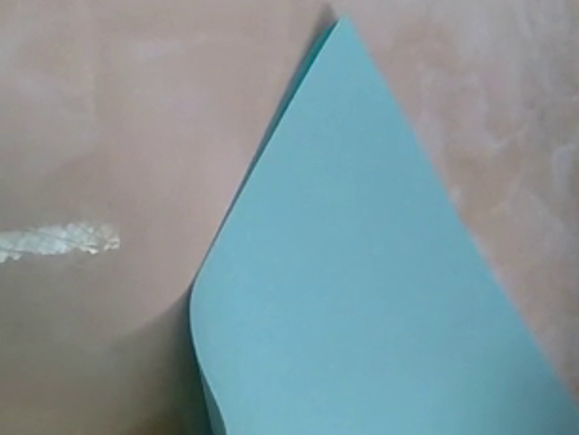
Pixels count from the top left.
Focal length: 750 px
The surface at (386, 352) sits thirteen centimetres from the camera.
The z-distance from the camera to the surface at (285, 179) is eleven centimetres.
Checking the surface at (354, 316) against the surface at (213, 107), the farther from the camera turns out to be the surface at (354, 316).
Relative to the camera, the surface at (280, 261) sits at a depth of eleven centimetres.
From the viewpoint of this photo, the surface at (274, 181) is eleven centimetres away.
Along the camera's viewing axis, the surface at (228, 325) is ten centimetres out.
